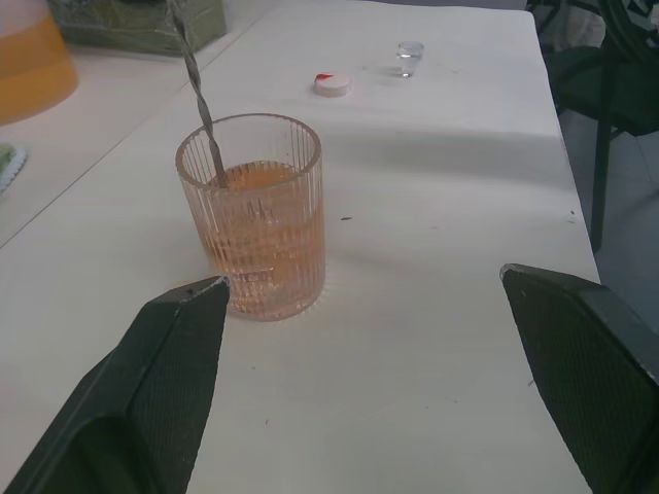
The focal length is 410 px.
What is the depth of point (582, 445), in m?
0.072
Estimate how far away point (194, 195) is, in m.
0.181
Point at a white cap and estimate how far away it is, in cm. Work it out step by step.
Pixel: (331, 84)
Edge pixels: (314, 85), (350, 85)
Size in pixels = 350 - 314 = 36 px
Real size ≈ 3.7 cm
Distance from the camera = focal length · real size / size in pixels = 410 · 3.7 / 36 = 42.1 cm
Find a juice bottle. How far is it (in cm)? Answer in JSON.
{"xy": [37, 74], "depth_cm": 38.5}
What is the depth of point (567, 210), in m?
0.294
